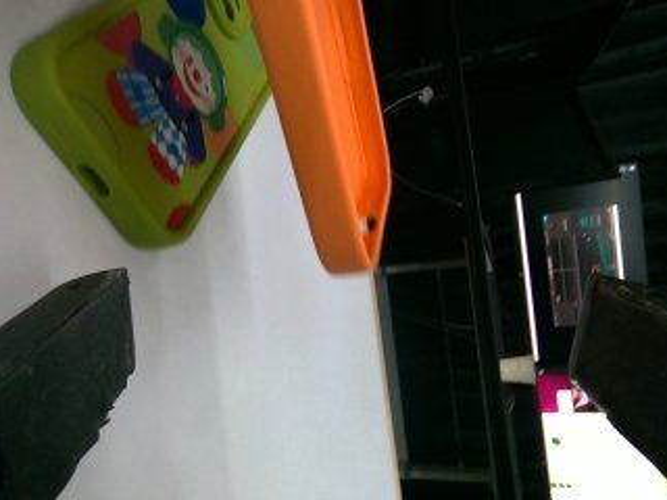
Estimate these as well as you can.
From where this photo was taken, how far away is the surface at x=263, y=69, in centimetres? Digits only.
24.3
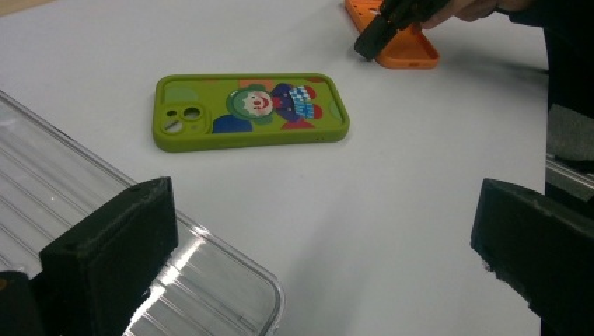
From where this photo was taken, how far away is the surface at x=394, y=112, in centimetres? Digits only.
28.2
